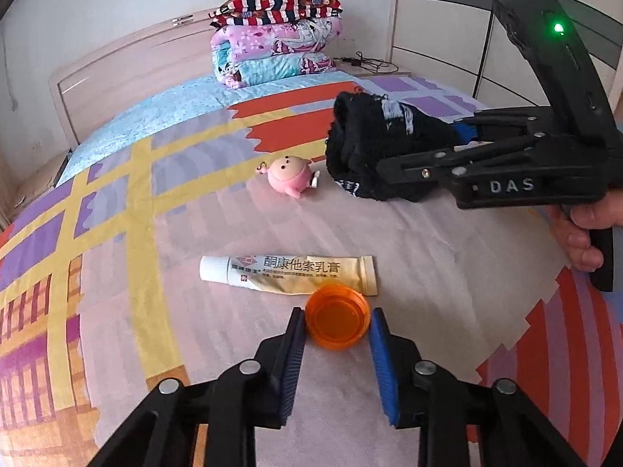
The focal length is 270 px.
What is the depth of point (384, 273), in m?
0.152
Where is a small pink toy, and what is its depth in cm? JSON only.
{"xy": [288, 177], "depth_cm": 17.1}
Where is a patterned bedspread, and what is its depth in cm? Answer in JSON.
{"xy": [108, 256], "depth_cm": 14.4}
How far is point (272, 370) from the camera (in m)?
0.079
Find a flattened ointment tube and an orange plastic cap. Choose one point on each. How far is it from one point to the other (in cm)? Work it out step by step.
Flattened ointment tube: pixel (285, 274), depth ≈ 14.3 cm
Orange plastic cap: pixel (338, 317), depth ≈ 12.7 cm
Difference across the image ≈ 3.4 cm
Depth difference = 14.3 - 12.7 = 1.6 cm
Distance = √(difference across the image² + depth difference²) = √(3.4² + 1.6²) = 3.8 cm
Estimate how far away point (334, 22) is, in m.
1.073
